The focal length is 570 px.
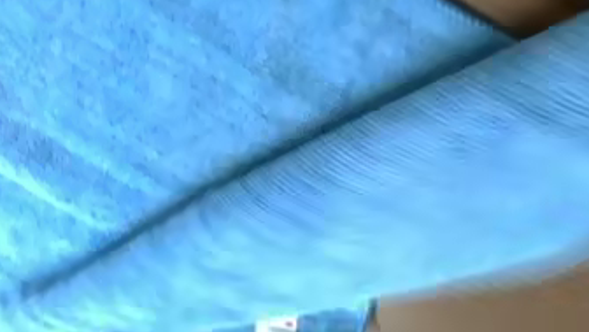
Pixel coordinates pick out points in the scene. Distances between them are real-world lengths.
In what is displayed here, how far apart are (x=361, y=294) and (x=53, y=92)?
161 mm

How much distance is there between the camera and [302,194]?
22.9cm

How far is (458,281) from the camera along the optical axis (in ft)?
0.792

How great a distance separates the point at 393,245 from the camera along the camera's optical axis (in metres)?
0.224

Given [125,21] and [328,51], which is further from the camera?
[125,21]

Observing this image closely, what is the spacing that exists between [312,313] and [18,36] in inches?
6.91

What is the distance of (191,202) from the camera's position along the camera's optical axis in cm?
26.4

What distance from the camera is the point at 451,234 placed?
0.213m

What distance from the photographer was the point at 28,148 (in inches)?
11.18

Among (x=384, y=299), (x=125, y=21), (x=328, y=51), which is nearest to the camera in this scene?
(x=328, y=51)

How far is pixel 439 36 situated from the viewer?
19.6 centimetres

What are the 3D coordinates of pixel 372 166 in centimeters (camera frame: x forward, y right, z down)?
(21.2, 3.0, 0.0)

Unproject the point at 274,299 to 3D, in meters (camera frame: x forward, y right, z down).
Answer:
(0.264, -0.008, 0.061)

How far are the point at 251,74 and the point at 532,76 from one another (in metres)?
0.107

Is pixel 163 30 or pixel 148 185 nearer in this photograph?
pixel 163 30

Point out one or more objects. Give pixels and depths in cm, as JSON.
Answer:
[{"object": "tag", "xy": [279, 331], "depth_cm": 28.1}, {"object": "cloth", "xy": [295, 157], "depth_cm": 23.1}]

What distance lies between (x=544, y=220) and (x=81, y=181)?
208mm

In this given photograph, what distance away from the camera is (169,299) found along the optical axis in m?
0.281
